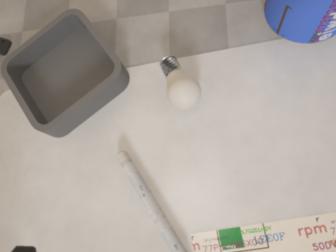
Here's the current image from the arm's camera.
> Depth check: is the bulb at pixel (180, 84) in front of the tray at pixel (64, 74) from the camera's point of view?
Yep
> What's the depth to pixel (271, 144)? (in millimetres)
About 238 millimeters
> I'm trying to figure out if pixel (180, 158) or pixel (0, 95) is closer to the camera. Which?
Pixel (180, 158)
